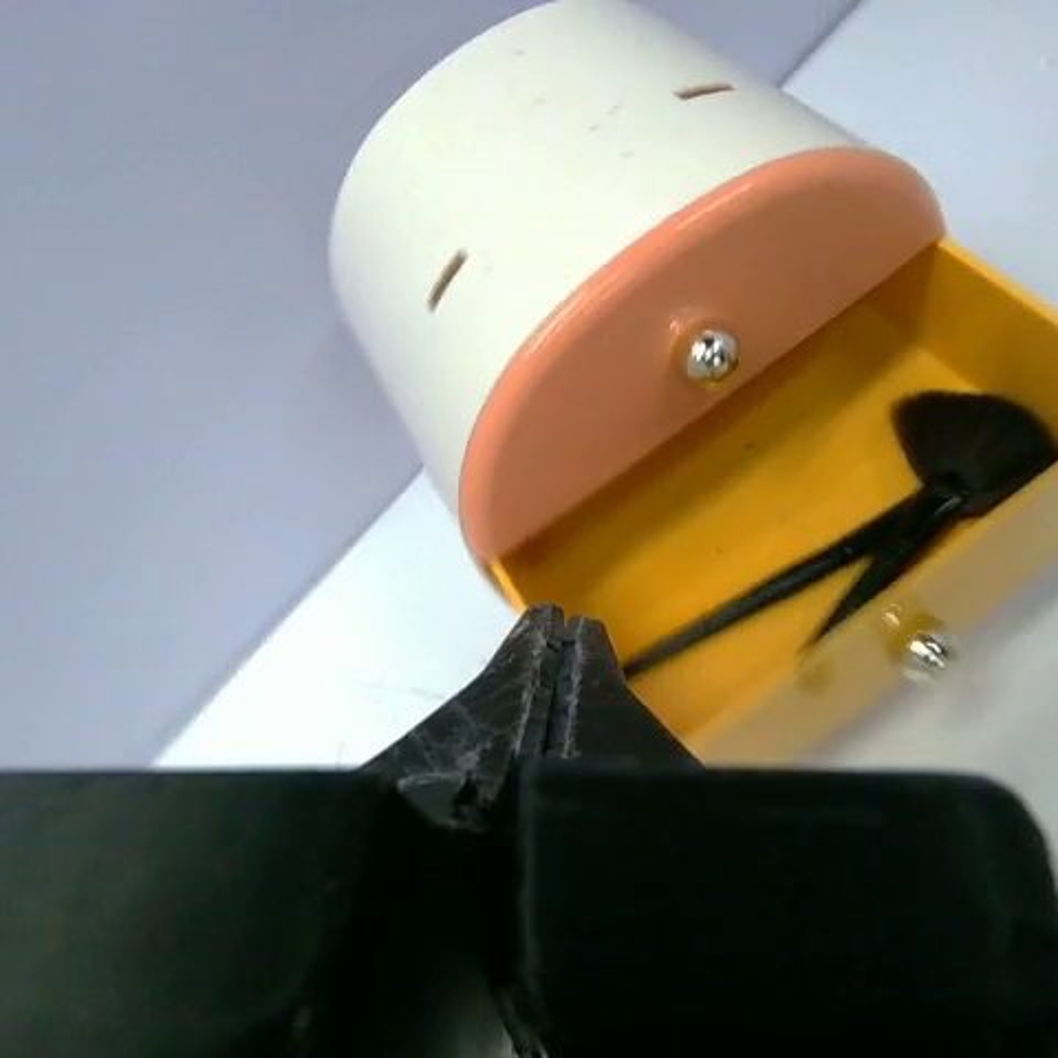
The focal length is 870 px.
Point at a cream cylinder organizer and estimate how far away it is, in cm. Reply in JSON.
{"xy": [587, 199], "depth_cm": 28.7}
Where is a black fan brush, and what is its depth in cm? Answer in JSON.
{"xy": [975, 446], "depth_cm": 35.0}
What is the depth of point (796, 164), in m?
0.280
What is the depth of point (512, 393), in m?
0.283
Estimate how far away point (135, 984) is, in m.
0.029
